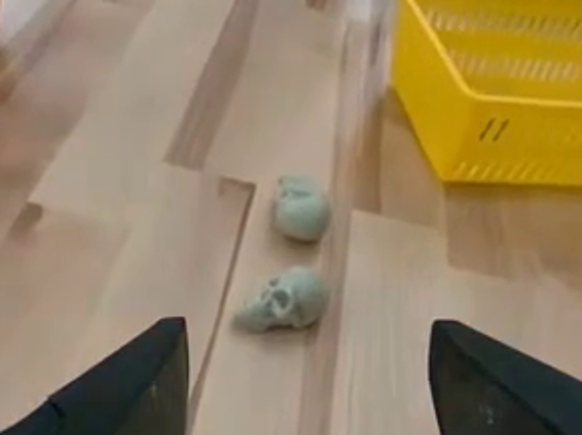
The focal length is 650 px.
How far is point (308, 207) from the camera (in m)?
0.263
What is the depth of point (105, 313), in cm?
22.9
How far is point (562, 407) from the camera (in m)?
0.074
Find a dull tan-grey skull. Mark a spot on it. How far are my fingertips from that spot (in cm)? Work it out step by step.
Where the fingertips would meet: pixel (313, 348), depth: about 11.0 cm
Dull tan-grey skull: pixel (279, 301), depth: about 23.2 cm
Forward = object depth - fingertip depth = 23.2 - 11.0 = 12.2 cm
Right of the fingertips: about 0.0 cm
Down from the fingertips: about 0.5 cm
Distance = sqrt(forward^2 + right^2 + down^2) = sqrt(12.2^2 + 0.0^2 + 0.5^2) = 12.2 cm
